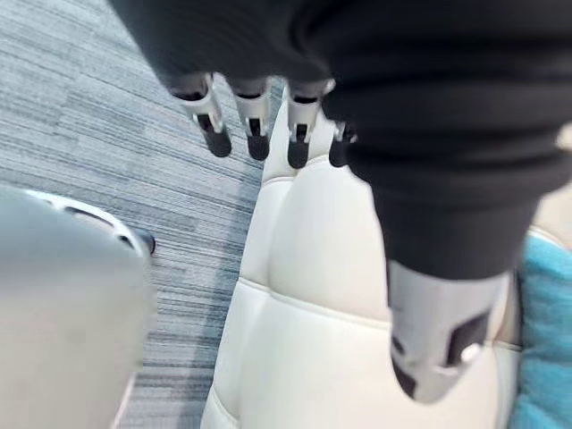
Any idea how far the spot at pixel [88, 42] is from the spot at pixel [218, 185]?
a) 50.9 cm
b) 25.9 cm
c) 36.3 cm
c
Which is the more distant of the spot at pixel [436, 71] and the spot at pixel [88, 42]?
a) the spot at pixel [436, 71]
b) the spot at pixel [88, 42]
b
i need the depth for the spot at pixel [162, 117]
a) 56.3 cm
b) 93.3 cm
a
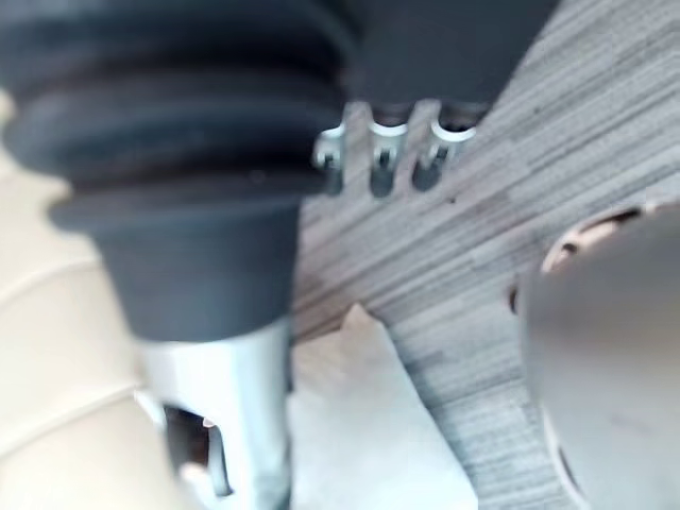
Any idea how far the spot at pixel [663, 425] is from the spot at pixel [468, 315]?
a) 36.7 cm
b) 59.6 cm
a
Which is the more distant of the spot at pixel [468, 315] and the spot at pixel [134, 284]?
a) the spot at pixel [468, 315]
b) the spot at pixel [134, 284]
a
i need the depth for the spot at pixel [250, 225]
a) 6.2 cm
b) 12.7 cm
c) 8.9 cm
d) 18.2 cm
a
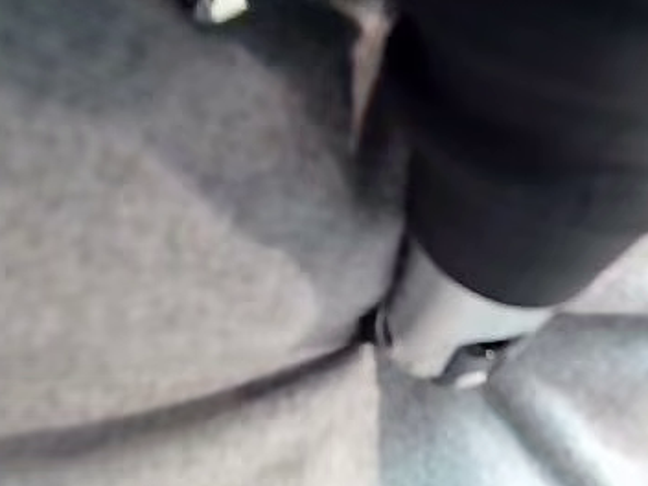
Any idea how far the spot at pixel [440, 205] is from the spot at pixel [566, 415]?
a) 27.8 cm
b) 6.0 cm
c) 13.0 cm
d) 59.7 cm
b
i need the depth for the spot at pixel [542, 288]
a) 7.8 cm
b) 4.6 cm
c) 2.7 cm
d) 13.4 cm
a
